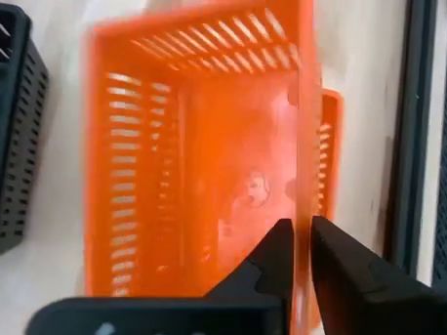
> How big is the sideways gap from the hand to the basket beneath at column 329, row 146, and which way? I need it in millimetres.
Approximately 33 mm to the right.
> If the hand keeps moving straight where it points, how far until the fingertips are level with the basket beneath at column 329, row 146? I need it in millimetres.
Close to 123 mm.
